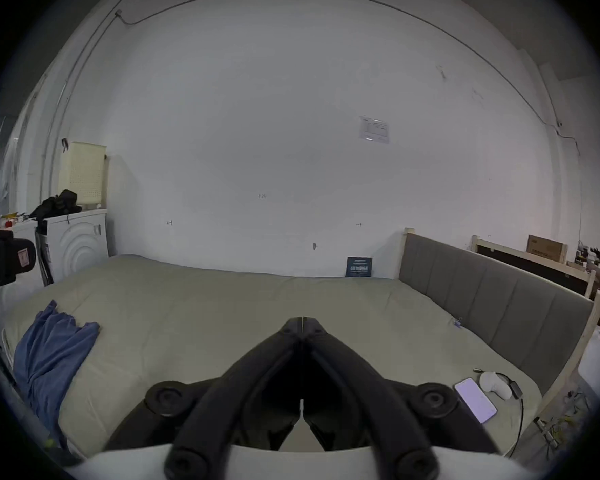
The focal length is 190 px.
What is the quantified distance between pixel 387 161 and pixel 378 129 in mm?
227

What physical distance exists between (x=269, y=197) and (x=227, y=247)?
1.327ft

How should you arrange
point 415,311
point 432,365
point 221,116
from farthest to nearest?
1. point 221,116
2. point 415,311
3. point 432,365

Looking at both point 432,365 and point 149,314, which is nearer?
point 432,365

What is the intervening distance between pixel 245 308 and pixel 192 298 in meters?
0.246

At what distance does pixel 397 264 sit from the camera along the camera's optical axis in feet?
3.946

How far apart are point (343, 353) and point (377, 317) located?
73.4cm

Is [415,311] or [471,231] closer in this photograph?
[415,311]

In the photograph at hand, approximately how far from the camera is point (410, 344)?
51.4cm

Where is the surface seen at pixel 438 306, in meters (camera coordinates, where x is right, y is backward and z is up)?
(0.635, -0.705, -0.309)

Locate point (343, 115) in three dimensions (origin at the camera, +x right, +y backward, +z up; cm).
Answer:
(27.5, -103.7, 79.5)

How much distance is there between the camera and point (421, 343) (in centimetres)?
50.4

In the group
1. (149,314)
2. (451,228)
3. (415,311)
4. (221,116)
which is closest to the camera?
(149,314)

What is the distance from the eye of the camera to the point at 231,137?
40.24 inches

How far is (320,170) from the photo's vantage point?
109.9cm

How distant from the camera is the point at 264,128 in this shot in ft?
3.370

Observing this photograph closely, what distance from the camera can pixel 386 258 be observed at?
4.014ft

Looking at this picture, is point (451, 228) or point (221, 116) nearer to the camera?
point (221, 116)

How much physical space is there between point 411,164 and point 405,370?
1.230 metres

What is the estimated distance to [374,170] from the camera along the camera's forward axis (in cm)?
111.5

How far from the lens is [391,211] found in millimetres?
1169

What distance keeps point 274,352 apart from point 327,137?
47.65 inches

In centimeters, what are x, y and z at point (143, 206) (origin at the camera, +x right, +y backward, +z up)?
(-111.2, -106.0, 23.1)
